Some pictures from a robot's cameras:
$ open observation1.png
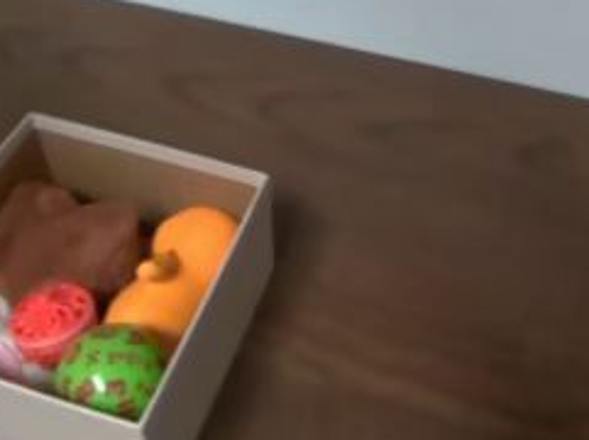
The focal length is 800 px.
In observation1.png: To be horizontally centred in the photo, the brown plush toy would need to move right.
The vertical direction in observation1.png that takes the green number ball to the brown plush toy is up.
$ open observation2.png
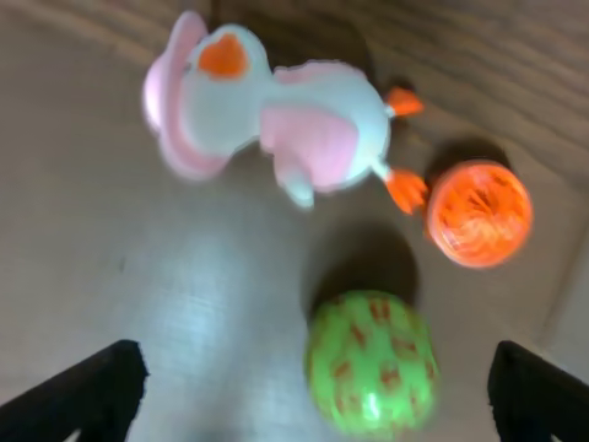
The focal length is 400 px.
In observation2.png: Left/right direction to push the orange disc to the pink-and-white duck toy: left.
